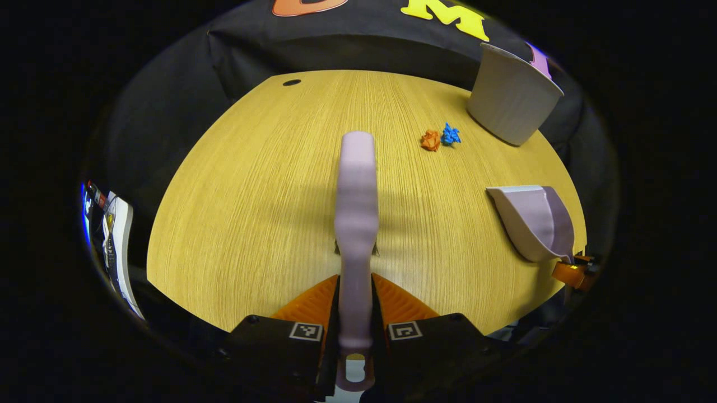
- Distance of the spot at pixel (308, 300) from the lens?
[A] 3.9 inches
[B] 2.7 inches
- A
- How much distance lies between the spot at pixel (361, 90) and the spot at pixel (430, 158), point to point?
[A] 9.4 inches
[B] 4.3 inches
[C] 2.0 inches
- A
- For this image, determine the depth of the spot at pixel (330, 308).
[A] 6.9 inches
[B] 1.9 inches
[C] 3.6 inches
- C
- Which is the more distant of the spot at pixel (382, 230) and the spot at pixel (430, 158)?
[A] the spot at pixel (430, 158)
[B] the spot at pixel (382, 230)
- A
- Tell me how far into the scene the spot at pixel (361, 90) sits, measured from the camera.
[A] 17.7 inches
[B] 12.1 inches
[C] 25.9 inches
- B
- How much distance separates the camera from the spot at pixel (312, 144)?
[A] 19.0 inches
[B] 41.0 inches
[C] 8.8 inches
[D] 88.3 inches
- C
- Compute the depth of the spot at pixel (378, 129) in camera coordinates.
[A] 9.6 inches
[B] 16.5 inches
- A
